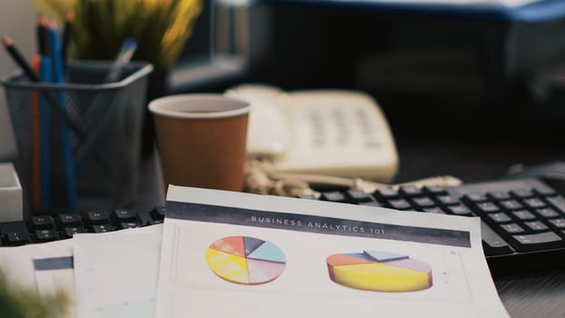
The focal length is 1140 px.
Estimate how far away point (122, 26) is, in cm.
105.0
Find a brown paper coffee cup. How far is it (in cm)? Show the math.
Pixel: (202, 140)
Edges: (170, 96), (238, 190)
Span in the image = sqrt((238 - 170)^2 + (190 - 96)^2) = 116 px
True span: about 9.1 cm
Distance = focal length * true span / span in the image = 1140 * 9.1 / 116 = 89.4 cm
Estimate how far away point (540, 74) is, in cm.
120.9
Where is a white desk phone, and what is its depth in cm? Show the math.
Pixel: (320, 133)
Edges: (225, 93), (396, 153)
Span in the image = sqrt((396 - 225)^2 + (153 - 93)^2) = 181 px
True span: about 17.4 cm
Distance = focal length * true span / span in the image = 1140 * 17.4 / 181 = 109.6 cm
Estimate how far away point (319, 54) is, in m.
1.336
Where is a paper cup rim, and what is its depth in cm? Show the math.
Pixel: (199, 105)
Edges: (148, 105), (251, 106)
Span in the image = sqrt((251 - 148)^2 + (106 - 105)^2) = 103 px
True span: about 8.4 cm
Distance = focal length * true span / span in the image = 1140 * 8.4 / 103 = 93.0 cm
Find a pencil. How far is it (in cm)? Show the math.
Pixel: (62, 125)
Edges: (53, 24), (73, 209)
Span in the image = sqrt((73 - 53)^2 + (209 - 24)^2) = 186 px
True span: about 15.1 cm
Distance = focal length * true span / span in the image = 1140 * 15.1 / 186 = 92.5 cm
